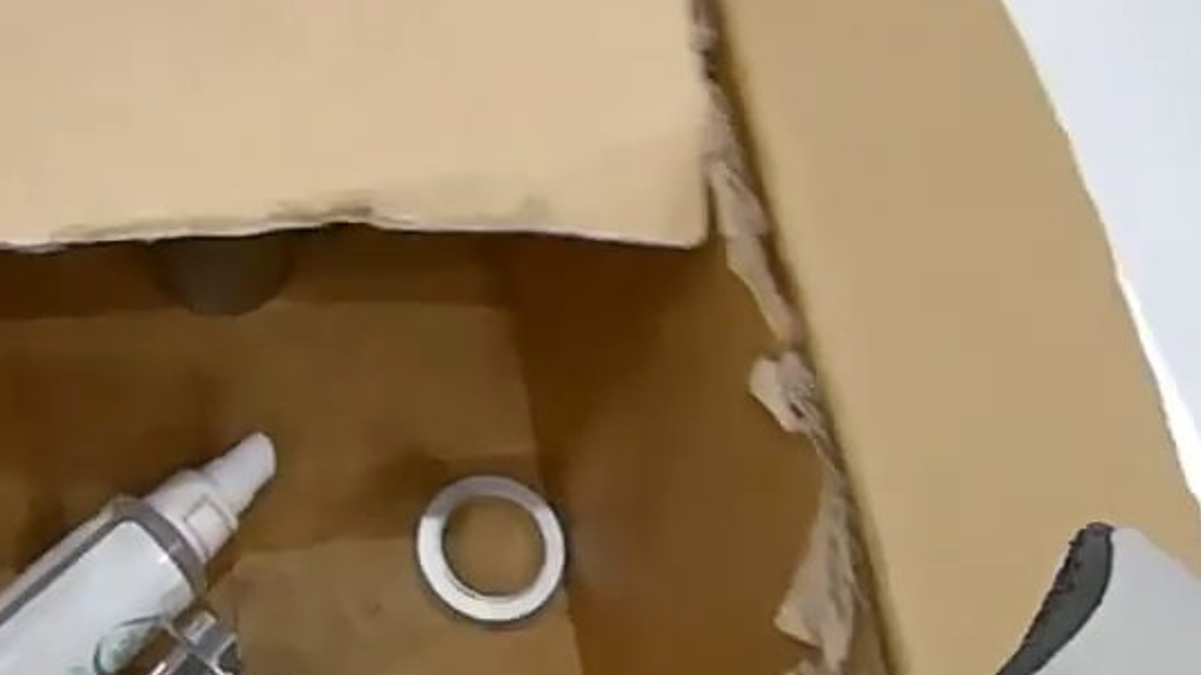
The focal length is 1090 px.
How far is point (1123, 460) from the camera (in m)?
0.245
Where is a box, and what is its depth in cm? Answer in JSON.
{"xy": [165, 12], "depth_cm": 22.4}
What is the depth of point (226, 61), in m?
0.224
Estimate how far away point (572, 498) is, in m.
0.347
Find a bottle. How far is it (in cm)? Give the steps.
Pixel: (82, 628)
Endpoints: (45, 553), (141, 654)
Size in pixels = sqrt((141 - 45)**2 + (654 - 553)**2) = 139 px
Actual size ~ 3.9 cm
Depth = focal length * actual size / size in pixels = 1090 * 3.9 / 139 = 30.6 cm
